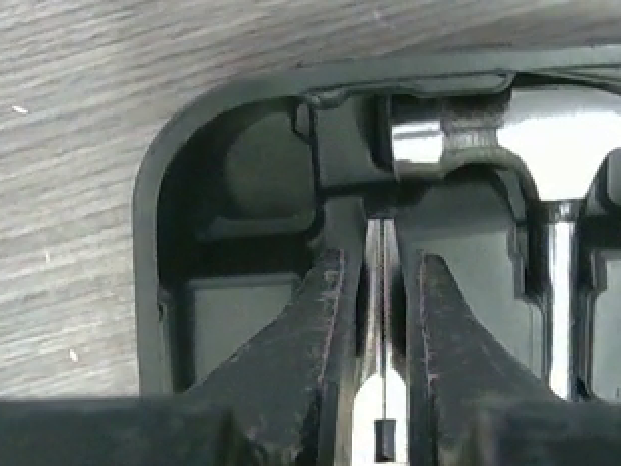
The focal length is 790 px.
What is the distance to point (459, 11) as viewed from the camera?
177 mm

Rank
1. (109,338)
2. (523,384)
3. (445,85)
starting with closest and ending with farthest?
(523,384) → (445,85) → (109,338)

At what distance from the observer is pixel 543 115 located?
16.1cm

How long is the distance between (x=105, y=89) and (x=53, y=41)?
1.6 centimetres

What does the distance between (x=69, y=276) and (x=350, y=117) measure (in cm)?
8.1

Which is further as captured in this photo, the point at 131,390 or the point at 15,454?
the point at 131,390

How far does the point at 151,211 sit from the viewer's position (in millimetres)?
161

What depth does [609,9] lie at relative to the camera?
175mm

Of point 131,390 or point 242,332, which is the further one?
point 131,390

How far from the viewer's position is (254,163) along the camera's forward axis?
18.5 cm

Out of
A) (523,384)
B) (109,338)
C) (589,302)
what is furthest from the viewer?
(109,338)

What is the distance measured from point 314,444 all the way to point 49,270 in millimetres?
141

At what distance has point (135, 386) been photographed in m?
0.213

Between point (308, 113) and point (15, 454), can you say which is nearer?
point (15, 454)

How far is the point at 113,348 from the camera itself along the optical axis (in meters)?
0.209

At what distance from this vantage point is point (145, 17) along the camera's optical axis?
0.181m

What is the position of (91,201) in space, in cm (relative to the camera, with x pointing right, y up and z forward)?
(-5.2, 0.8, 19.6)

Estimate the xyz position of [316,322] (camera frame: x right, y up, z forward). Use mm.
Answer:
(1, -12, 109)

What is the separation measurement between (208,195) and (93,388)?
66mm

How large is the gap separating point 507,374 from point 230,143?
108 mm

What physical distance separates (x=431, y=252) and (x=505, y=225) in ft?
0.056

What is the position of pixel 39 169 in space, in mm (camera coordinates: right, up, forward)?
(-64, 15, 194)

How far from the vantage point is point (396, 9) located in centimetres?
17.8
